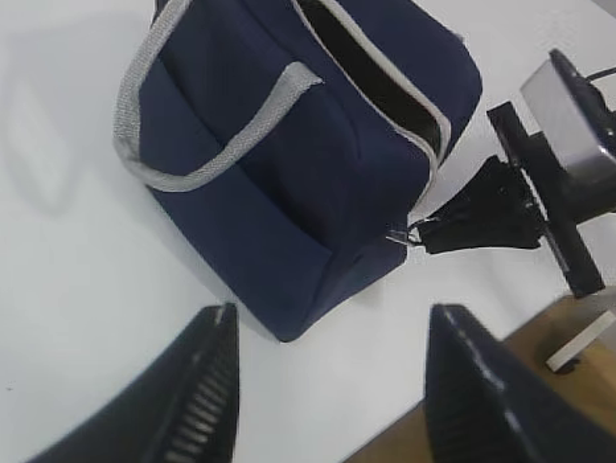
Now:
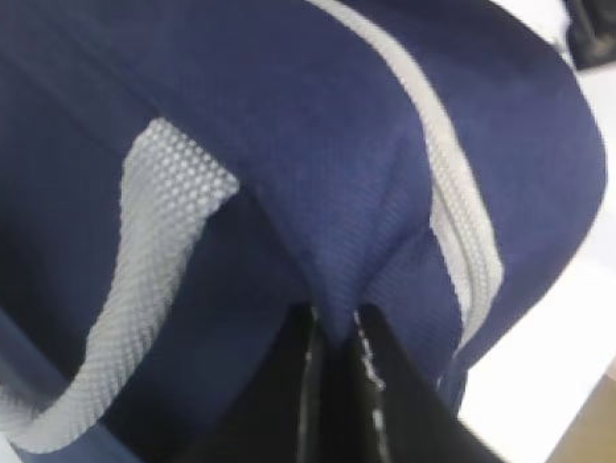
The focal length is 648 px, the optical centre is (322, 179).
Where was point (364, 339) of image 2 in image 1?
on the gripper
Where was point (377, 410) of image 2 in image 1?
on the gripper
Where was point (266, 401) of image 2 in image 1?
on the gripper
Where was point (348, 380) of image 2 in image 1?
on the gripper
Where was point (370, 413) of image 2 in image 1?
on the gripper
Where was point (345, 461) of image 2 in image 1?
on the gripper
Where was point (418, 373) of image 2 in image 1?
on the gripper
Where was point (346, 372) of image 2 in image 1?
on the gripper
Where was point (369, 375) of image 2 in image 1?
on the gripper
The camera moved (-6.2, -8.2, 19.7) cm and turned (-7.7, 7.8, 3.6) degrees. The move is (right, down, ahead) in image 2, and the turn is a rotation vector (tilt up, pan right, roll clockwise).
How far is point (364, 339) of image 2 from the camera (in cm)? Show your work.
Match in image 1: it moves with the camera, so can't triangulate
Estimated depth ~ 10.0 cm
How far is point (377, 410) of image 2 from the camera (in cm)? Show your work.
Match in image 1: it moves with the camera, so can't triangulate
Estimated depth ~ 8.1 cm
